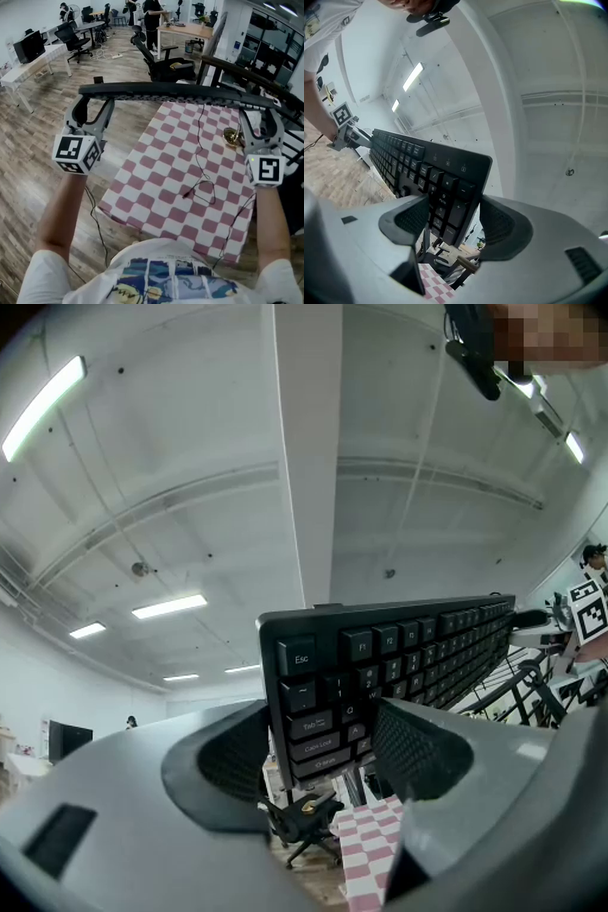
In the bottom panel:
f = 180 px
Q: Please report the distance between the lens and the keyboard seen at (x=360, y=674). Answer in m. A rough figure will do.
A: 0.1 m.
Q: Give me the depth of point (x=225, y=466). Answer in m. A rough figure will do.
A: 1.5 m.
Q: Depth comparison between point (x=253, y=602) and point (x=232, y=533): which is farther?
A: Point (x=253, y=602).
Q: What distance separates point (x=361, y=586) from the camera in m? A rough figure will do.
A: 3.3 m.
